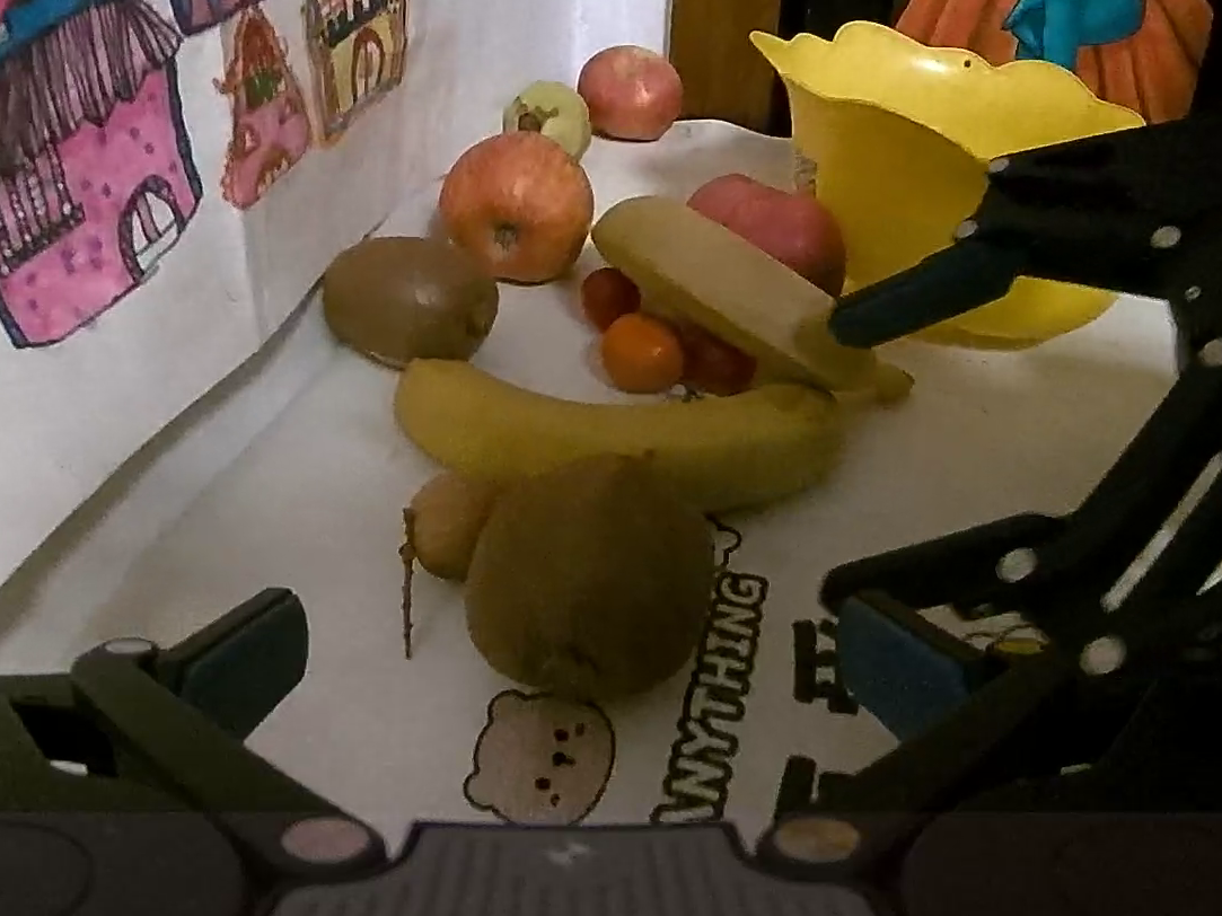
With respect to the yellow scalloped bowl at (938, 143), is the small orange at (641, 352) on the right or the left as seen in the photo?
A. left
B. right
A
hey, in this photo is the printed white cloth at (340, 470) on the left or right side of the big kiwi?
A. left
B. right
A
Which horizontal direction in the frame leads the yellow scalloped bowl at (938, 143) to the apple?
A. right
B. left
B
